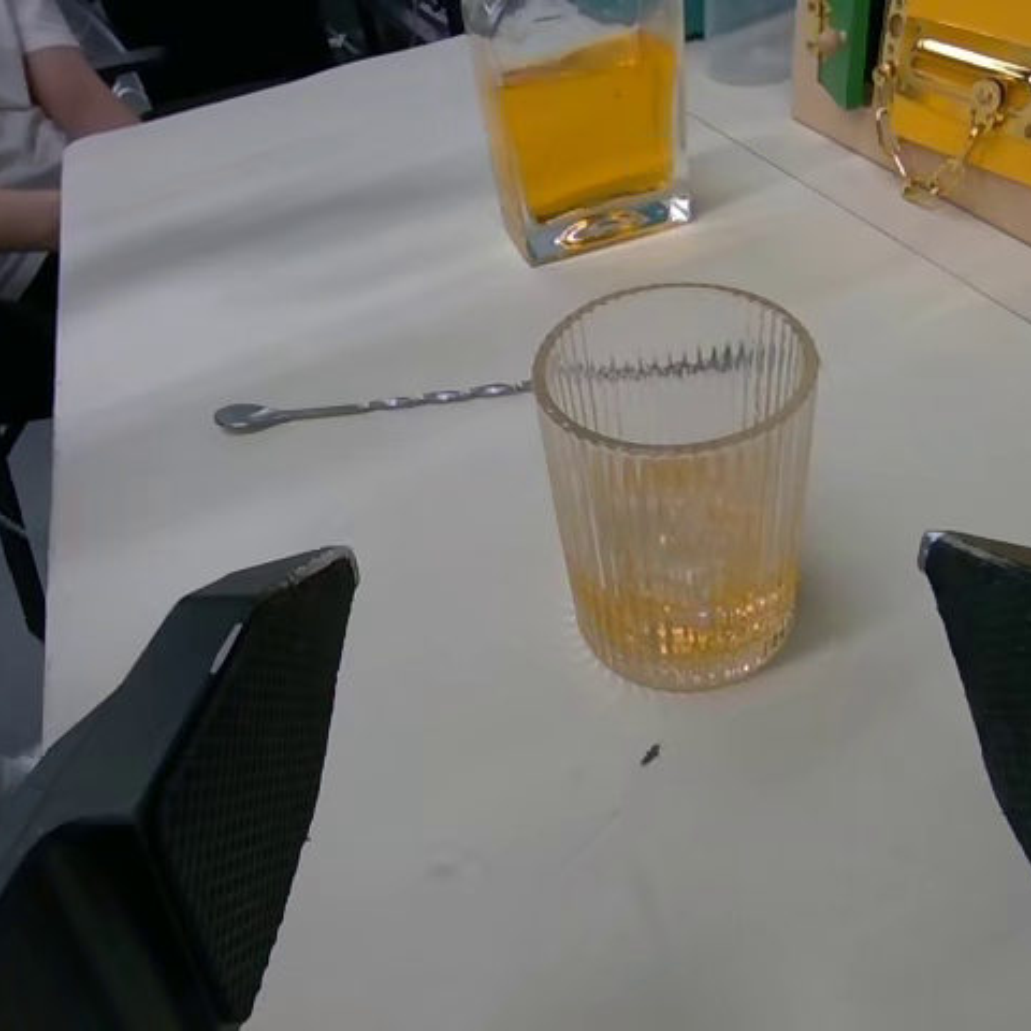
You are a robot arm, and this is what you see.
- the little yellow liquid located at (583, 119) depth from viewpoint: 383 millimetres
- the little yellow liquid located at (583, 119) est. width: 86 millimetres
